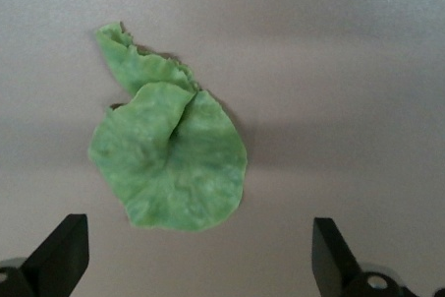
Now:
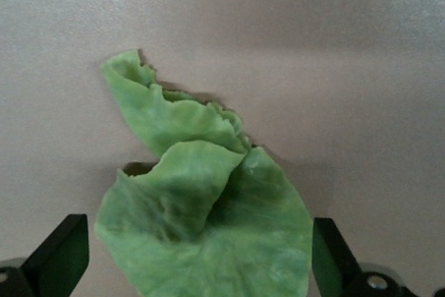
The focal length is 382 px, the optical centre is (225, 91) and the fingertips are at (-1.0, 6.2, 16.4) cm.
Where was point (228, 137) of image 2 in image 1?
[183, 82]
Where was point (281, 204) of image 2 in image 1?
[220, 130]
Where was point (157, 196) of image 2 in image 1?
[133, 122]
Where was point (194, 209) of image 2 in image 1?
[159, 132]
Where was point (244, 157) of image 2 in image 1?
[194, 96]
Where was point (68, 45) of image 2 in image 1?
[69, 19]
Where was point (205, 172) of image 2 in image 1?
[167, 104]
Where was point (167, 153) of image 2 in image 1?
[140, 91]
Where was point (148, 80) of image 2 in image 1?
[127, 42]
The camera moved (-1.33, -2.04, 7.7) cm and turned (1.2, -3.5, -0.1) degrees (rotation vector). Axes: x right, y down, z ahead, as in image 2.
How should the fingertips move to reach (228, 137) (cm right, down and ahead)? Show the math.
Same point in image 1: (183, 82)
Lens distortion: small
Corrected for the turn = (183, 82) rotated by (-1.2, 3.5, 0.1) degrees = (207, 90)
Disparity in y = 90 − 137 = -47 px
Pixels from centre = 90 − 91 = -1 px
Depth = (focal length × move down − pixels from centre × move ahead) / disparity = (382 × (-2.04) − (-1) × 7.7) / (-47) = (-779.28 − (-7.7)) / (-47) = -771.58 / (-47) = 16.4 cm
Right of the camera = (x − centre x) × depth / focal length = (228 − 225) × 16.4 / 382 = 0.1 cm
Down from the camera = (y − centre y) × depth / focal length = (137 − 91) × 16.4 / 382 = 2.0 cm
Offset = (right, down, depth) − fingertips = (0.1, 2.0, 16.4) − (-1.0, 6.2, 16.4) = (1.1, -4.2, 0.0) cm
Between the fingers? no
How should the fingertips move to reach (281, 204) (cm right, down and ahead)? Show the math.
Same point in image 1: (220, 130)
Lens distortion: small
Corrected for the turn = (220, 130) rotated by (-1.2, 3.5, 0.1) degrees = (243, 138)
Disparity in y = 138 − 204 = -66 px
Pixels from centre = 138 − 91 = 47 px
Depth = (focal length × move down − pixels from centre × move ahead) / disparity = (382 × (-2.04) − 47 × 7.7) / (-66) = (-779.28 − 361.9) / (-66) = -1141.18 / (-66) = 17.3 cm
Right of the camera = (x − centre x) × depth / focal length = (281 − 225) × 17.3 / 382 = 2.5 cm
Down from the camera = (y − centre y) × depth / focal length = (204 − 91) × 17.3 / 382 = 5.1 cm
Offset = (right, down, depth) − fingertips = (2.5, 5.1, 17.3) − (-1.0, 6.2, 16.4) = (3.5, -1.1, 0.9) cm
Between the fingers? maybe
